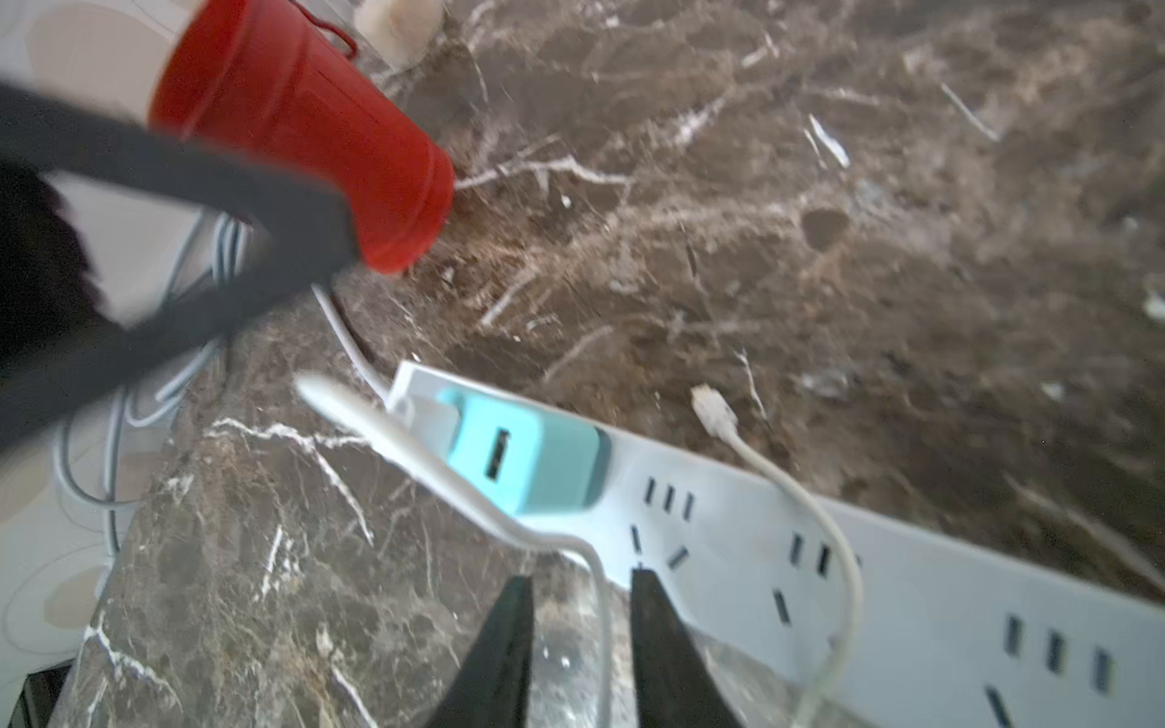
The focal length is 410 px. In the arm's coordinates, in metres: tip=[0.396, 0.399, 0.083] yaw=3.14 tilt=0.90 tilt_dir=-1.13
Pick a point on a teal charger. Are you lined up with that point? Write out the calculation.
Teal charger: at (531, 467)
Where the gripper would land if lowered vertically: (667, 563)
Offset right in the picture ≈ -0.010 m
Offset up in the picture ≈ 0.027 m
Picture right, in the arm's axes = (cos(yaw), sin(yaw)) = (cos(3.14), sin(3.14)) = (-1.000, 0.002)
Picture up, in the arm's axes = (-sin(yaw), cos(yaw)) = (-0.002, -1.000)
Move = offset right × picture right + offset up × picture up = -0.010 × (-1.000, 0.002) + 0.027 × (-0.002, -1.000) = (0.010, -0.027) m
Goal = tip + move = (0.396, 0.399) + (0.010, -0.027) = (0.406, 0.372) m
Distance to move = √(0.010² + (-0.027)²) = 0.029 m
Lined up (within 0.02 m)? 0.029 ≥ 0.02, so no
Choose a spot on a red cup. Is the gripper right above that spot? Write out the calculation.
Red cup: at (303, 125)
Where the gripper would land if lowered vertically: (667, 563)
Offset right in the picture ≈ -0.134 m
Offset up in the picture ≈ 0.173 m
Picture right, in the arm's axes = (cos(yaw), sin(yaw)) = (cos(3.14), sin(3.14)) = (-1.000, 0.002)
Picture up, in the arm's axes = (-sin(yaw), cos(yaw)) = (-0.002, -1.000)
Move = offset right × picture right + offset up × picture up = -0.134 × (-1.000, 0.002) + 0.173 × (-0.002, -1.000) = (0.134, -0.173) m
Goal = tip + move = (0.396, 0.399) + (0.134, -0.173) = (0.530, 0.226) m
Distance to move = √(0.134² + (-0.173)²) = 0.219 m
Lined up (within 0.02 m)? 0.219 ≥ 0.02, so no
